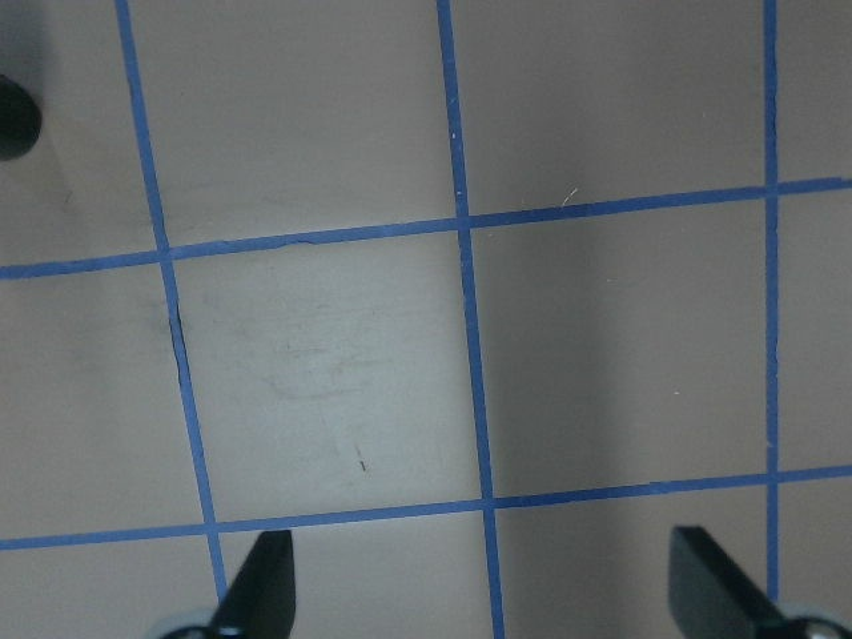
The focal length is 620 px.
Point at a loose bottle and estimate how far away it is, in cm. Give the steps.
Position in the image: (15, 112)
Edge pixels: (21, 85), (21, 156)
Apparent size = 156 - 85 = 71 px
Physical size ≈ 5.3 cm
Distance = focal length * physical size / apparent size = 620 * 5.3 / 71 = 46.3 cm
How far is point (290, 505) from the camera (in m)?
0.530
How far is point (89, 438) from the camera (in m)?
0.522
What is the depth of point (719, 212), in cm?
48.2
